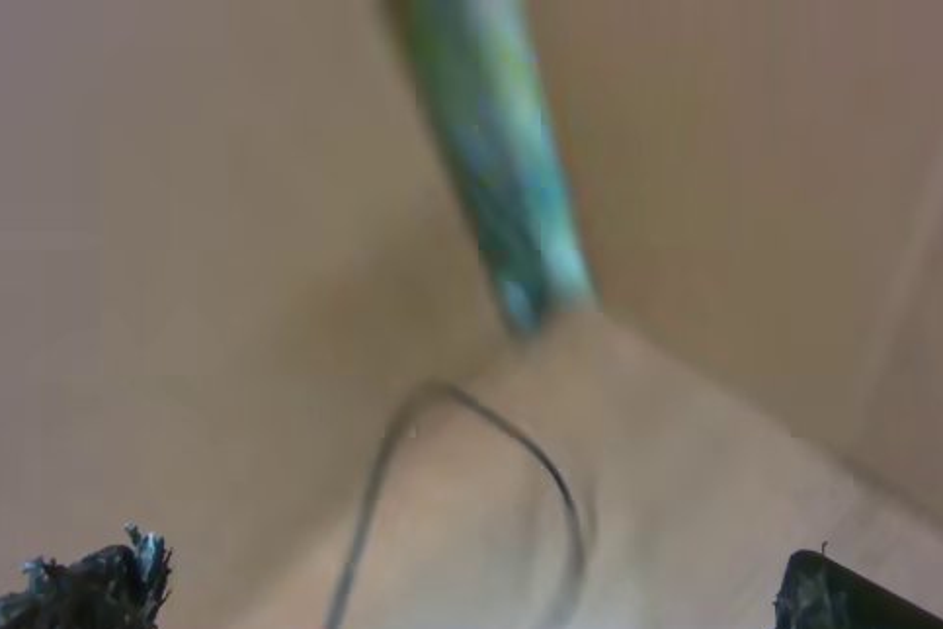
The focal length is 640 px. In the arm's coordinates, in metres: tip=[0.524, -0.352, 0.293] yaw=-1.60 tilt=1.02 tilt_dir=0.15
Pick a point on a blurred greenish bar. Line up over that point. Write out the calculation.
Blurred greenish bar: pixel (489, 159)
Where the gripper would land: below the picture
Error right in the picture: about -0.041 m
Error up in the picture: about 0.294 m
Picture right, in the arm's axes = (cos(yaw), sin(yaw)) = (cos(-1.60), sin(-1.60)) = (-0.029, -1.000)
Picture up, in the arm's axes = (-sin(yaw), cos(yaw)) = (1.000, -0.029)
Move = error right * picture right + error up * picture up = -0.041 * (-0.029, -1.000) + 0.294 * (1.000, -0.029) = (0.295, 0.032) m
New position = tip + move = (0.524, -0.352) + (0.295, 0.032) = (0.819, -0.320) m
Length of the move = sqrt(0.295^2 + 0.032^2) = 0.297 m
Already lined up (within 0.02 m)? 0.297 >= 0.02, so no
